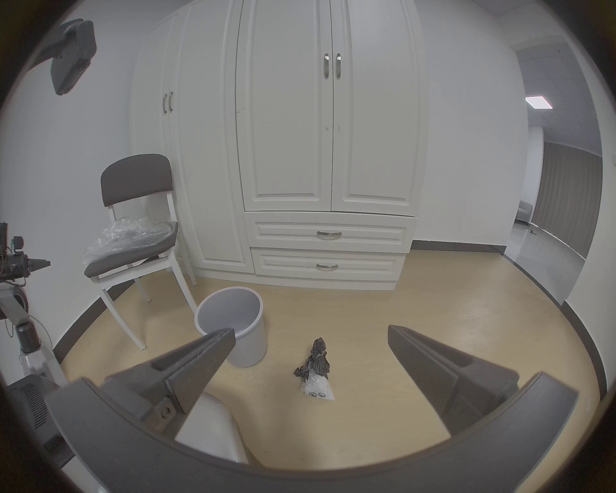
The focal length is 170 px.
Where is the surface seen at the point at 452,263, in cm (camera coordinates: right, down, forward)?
(119.0, 13.9, 109.7)

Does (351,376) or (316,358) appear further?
(351,376)

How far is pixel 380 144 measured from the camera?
55.7cm

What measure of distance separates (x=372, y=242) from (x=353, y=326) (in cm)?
39.2

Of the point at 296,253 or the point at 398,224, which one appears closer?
the point at 398,224

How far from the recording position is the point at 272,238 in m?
0.78

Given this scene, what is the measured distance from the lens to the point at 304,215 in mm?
715

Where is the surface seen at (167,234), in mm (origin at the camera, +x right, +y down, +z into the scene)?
(-479, -42, 462)

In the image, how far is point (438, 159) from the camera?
972mm

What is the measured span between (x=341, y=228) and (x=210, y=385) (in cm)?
81.4

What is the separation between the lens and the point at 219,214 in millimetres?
766

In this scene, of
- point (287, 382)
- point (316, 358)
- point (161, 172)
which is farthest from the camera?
point (161, 172)

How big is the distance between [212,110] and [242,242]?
648 mm

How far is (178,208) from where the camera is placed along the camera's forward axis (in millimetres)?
772

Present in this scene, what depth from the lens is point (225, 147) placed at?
0.61 metres

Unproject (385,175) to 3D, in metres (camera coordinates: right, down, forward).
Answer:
(0.318, -0.291, 0.610)

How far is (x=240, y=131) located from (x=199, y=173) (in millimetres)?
288

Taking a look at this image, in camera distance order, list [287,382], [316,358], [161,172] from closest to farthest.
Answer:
[316,358], [287,382], [161,172]

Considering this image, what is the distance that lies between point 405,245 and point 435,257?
0.79 meters

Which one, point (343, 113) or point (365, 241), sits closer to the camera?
point (343, 113)

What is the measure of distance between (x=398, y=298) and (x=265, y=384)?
30.36 inches

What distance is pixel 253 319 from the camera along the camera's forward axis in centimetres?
62.2

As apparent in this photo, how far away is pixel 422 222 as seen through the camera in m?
1.22
